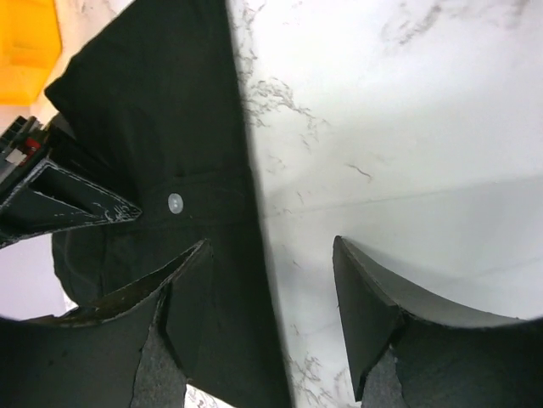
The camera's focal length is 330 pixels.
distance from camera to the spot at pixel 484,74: 0.11 m
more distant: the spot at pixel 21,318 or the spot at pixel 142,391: the spot at pixel 21,318
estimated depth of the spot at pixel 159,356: 0.08 m
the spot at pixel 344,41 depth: 0.14 m
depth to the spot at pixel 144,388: 0.08 m
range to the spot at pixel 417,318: 0.06 m
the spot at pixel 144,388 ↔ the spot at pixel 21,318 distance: 0.63 m
